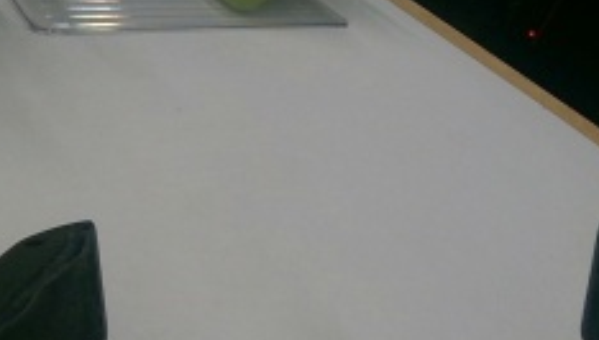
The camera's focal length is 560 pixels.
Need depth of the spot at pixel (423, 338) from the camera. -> 22.2 cm.
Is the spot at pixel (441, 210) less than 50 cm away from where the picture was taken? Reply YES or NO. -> YES.
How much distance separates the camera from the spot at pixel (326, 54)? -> 41.1 cm.
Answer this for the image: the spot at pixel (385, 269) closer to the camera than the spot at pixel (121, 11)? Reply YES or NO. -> YES.
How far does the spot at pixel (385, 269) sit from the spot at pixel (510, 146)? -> 18.7 cm.
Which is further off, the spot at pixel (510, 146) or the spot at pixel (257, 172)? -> The spot at pixel (510, 146).
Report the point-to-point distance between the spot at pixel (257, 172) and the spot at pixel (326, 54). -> 16.5 cm.
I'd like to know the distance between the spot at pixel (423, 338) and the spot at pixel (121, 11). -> 26.7 cm.
